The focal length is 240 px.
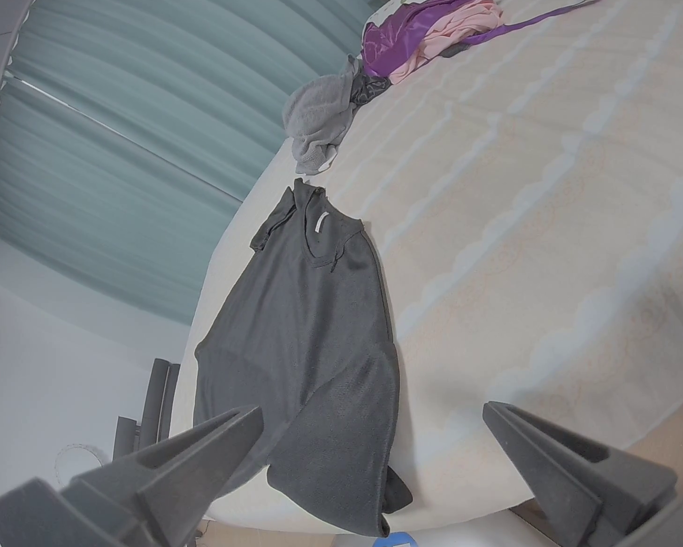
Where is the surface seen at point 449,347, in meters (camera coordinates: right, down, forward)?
(0.064, 0.043, 0.131)

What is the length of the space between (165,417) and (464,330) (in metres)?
2.586

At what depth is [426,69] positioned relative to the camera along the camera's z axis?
1.056 ft

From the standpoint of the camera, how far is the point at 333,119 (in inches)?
18.01

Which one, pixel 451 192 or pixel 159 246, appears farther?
pixel 159 246

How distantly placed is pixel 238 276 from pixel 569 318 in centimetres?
66.1

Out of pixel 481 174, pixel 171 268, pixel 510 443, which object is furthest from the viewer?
pixel 171 268

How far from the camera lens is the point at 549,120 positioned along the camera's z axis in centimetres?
12.6

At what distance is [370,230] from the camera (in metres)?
0.246

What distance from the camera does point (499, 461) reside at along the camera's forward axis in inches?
3.34

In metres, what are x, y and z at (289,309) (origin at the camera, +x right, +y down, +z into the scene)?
(-0.066, 0.045, 0.305)

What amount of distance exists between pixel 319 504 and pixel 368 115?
54.0 cm

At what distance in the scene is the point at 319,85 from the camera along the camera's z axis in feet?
1.452

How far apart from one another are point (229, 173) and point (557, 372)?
185.3 cm

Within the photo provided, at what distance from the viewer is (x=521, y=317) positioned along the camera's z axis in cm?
10.5

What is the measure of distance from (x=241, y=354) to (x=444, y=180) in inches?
14.93

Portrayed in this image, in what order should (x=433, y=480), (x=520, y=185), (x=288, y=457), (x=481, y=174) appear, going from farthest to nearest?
(x=288, y=457), (x=481, y=174), (x=520, y=185), (x=433, y=480)

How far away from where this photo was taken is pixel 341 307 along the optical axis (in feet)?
0.736

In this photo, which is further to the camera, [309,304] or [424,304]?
[309,304]

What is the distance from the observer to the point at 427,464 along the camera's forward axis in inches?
4.31

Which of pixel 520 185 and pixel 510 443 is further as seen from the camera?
pixel 520 185

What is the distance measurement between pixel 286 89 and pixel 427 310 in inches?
64.83

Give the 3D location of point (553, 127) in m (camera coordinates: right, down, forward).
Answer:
(0.150, -0.110, 0.122)
